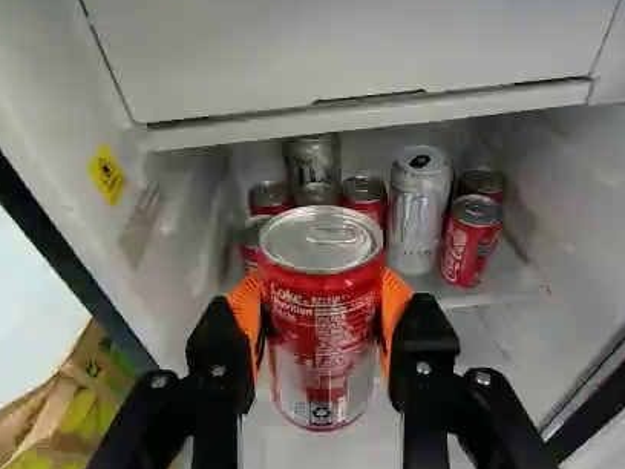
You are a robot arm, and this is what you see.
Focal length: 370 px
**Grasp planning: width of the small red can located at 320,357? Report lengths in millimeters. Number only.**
44

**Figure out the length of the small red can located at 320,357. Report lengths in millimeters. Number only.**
111

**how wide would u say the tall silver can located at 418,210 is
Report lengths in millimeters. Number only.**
57

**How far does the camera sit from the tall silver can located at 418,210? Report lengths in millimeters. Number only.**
396

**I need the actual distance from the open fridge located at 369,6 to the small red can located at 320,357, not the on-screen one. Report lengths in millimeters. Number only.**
196

